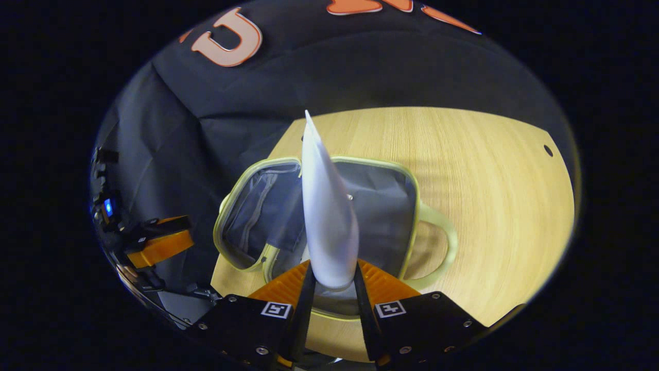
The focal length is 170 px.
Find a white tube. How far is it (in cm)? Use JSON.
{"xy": [330, 219], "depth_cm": 10.5}
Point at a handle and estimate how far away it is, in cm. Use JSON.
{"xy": [431, 215], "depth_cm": 22.5}
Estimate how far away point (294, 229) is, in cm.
29.8
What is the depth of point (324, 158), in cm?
10.7
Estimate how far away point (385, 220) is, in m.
0.296
